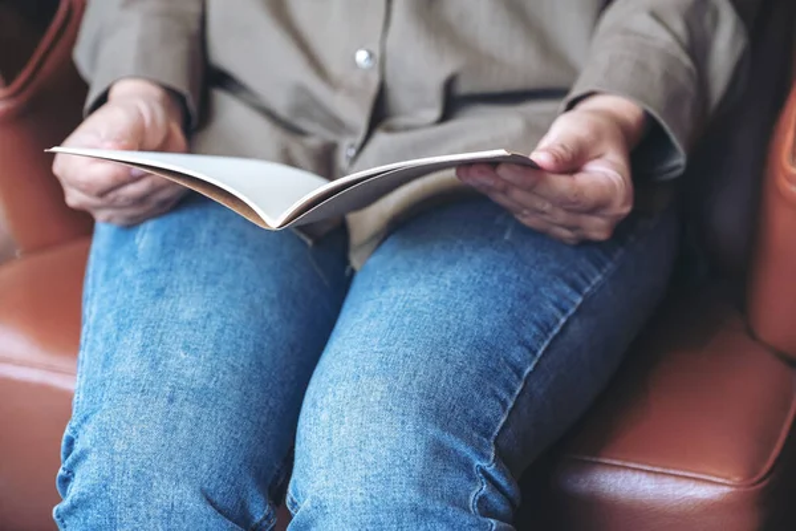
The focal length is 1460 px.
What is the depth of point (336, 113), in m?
1.204
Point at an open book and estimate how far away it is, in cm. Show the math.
Position in the image: (288, 183)
Endpoints: (53, 151), (535, 163)
Size in the image = sqrt((535 - 53)^2 + (163 - 151)^2) = 482 px
True size: about 33.2 cm
Depth = focal length * true size / size in the image = 1460 * 33.2 / 482 = 100.6 cm
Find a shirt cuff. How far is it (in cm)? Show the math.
Position in the image: (653, 96)
Endpoints: (610, 44), (685, 166)
Size in the image = sqrt((685 - 610)^2 + (166 - 44)^2) = 143 px
True size: about 11.0 cm
Depth = focal length * true size / size in the image = 1460 * 11.0 / 143 = 112.3 cm
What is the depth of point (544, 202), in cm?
106.4
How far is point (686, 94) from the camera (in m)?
1.136
